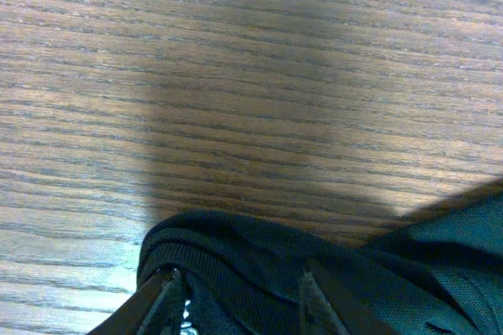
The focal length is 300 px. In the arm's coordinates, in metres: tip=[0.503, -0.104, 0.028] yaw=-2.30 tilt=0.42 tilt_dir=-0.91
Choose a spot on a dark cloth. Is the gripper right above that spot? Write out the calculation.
Dark cloth: pixel (439, 277)
Going straight down, the gripper lands at: (227, 247)
Offset right in the picture ≈ 0.090 m
Offset up in the picture ≈ -0.014 m
Picture right, in the arm's axes = (cos(yaw), sin(yaw)) = (cos(-2.30), sin(-2.30)) = (-0.666, -0.746)
Picture up, in the arm's axes = (-sin(yaw), cos(yaw)) = (0.746, -0.666)
Move = offset right × picture right + offset up × picture up = 0.090 × (-0.666, -0.746) + (-0.014) × (0.746, -0.666) = (-0.070, -0.058) m
Target = tip + move = (0.503, -0.104) + (-0.070, -0.058) = (0.433, -0.162) m
Length of the move = √((-0.070)² + (-0.058)²) = 0.091 m
Lined up (within 0.02 m)? 0.091 ≥ 0.02, so no
